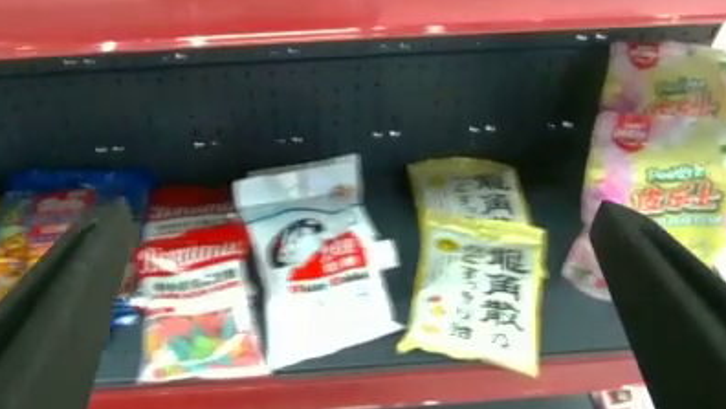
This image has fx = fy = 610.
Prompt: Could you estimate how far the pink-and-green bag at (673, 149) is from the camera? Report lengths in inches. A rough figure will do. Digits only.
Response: 22

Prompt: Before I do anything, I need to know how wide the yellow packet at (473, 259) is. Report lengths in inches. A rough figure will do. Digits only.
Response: 5

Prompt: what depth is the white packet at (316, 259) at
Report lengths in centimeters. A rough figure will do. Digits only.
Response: 64

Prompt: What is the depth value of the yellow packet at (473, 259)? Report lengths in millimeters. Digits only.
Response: 660

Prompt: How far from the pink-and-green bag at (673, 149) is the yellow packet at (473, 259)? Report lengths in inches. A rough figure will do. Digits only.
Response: 8

